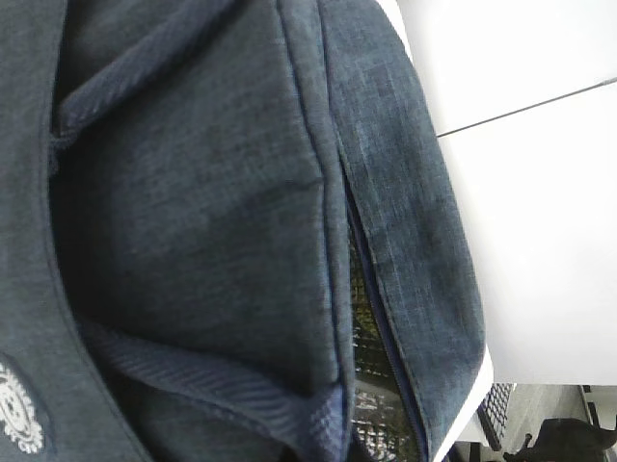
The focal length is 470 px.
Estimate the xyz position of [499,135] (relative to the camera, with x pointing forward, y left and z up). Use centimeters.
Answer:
(68.2, -27.4, 11.5)

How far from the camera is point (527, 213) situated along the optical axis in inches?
26.78

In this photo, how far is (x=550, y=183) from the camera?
65.8cm

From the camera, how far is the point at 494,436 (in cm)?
91.3

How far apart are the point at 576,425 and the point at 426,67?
1425 millimetres

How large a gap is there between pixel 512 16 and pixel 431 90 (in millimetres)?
141

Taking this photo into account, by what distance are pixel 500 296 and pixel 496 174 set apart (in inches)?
7.22

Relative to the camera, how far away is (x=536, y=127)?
655 mm

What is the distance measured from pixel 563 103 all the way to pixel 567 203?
134 mm

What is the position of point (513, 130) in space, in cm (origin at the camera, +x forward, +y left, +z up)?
(67.1, -28.8, 12.0)

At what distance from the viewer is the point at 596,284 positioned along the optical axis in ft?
2.134

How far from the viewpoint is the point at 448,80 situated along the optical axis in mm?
704

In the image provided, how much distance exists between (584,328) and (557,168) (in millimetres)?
227

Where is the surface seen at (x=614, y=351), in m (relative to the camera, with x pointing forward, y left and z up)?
(0.654, -0.419, -0.187)

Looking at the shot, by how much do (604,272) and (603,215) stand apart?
0.079 metres

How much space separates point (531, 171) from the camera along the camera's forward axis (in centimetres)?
66.9

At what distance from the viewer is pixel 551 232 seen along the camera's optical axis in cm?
66.8

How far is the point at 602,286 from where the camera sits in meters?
0.647
